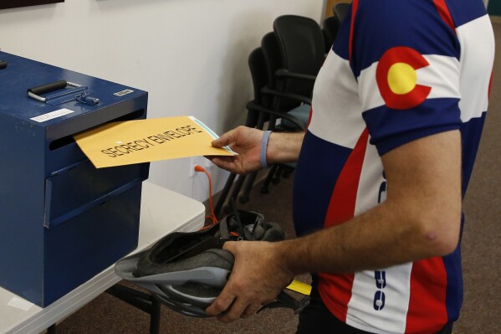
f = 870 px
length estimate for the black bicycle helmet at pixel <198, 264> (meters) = 0.3
